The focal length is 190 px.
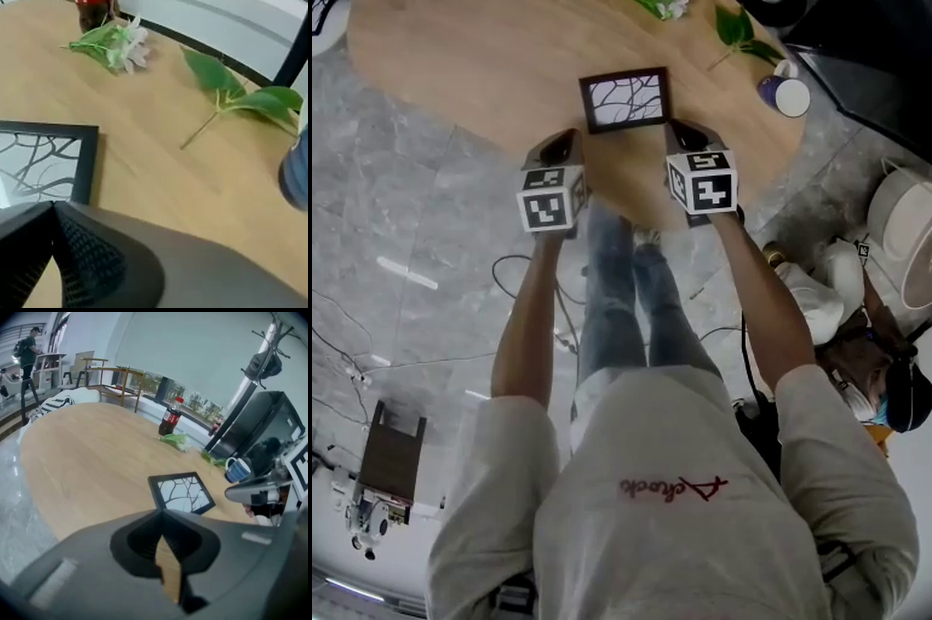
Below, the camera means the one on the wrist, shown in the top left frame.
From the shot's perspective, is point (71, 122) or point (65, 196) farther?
point (71, 122)

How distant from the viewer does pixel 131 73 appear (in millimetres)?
237

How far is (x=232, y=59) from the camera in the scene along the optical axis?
2.756 feet

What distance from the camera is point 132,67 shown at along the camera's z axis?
243mm

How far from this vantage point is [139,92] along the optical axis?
0.225 metres

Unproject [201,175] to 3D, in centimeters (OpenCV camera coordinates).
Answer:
(4.2, 1.9, 18.9)

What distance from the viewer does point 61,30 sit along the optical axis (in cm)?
27.7

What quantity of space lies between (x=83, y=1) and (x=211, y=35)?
75.8 cm

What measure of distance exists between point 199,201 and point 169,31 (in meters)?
0.972

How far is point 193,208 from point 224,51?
2.823 ft

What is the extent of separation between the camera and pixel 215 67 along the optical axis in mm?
214

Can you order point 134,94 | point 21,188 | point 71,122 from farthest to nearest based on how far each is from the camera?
point 134,94, point 71,122, point 21,188

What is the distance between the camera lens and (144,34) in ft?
0.757

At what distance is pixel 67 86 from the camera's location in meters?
0.215

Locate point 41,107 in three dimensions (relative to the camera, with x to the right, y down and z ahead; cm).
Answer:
(-12.9, -5.2, 19.4)

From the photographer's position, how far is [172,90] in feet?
0.762

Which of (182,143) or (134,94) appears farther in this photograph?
(134,94)

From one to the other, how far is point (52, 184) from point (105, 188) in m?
0.046

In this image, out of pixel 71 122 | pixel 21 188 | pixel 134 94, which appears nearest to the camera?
pixel 21 188

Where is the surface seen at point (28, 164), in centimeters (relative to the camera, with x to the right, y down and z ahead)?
(-11.3, 1.5, 15.5)

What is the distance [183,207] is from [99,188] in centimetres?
7.2

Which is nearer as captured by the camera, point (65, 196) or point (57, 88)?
point (65, 196)

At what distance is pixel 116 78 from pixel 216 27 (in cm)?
75.5
